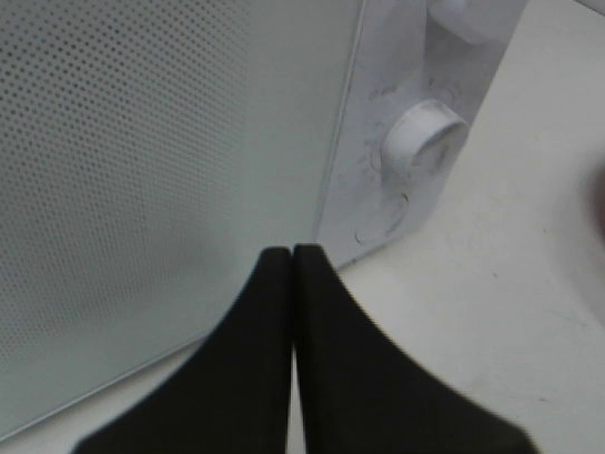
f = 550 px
Estimate the distance from the camera to the spot at (x=120, y=138).
A) 150 mm
B) 70 mm
C) 324 mm
D) 700 mm
A
Taking depth into account, what's the distance between the spot at (x=265, y=56) and the spot at (x=120, y=138)?
A) 50 mm
B) 30 mm
C) 82 mm
A
Need the closer of the spot at (x=444, y=121) and the spot at (x=17, y=222) to the camera.
A) the spot at (x=17, y=222)
B) the spot at (x=444, y=121)
A
From where this photo was taken, how far away is the spot at (x=265, y=56)?
A) 77 mm
B) 164 mm
B
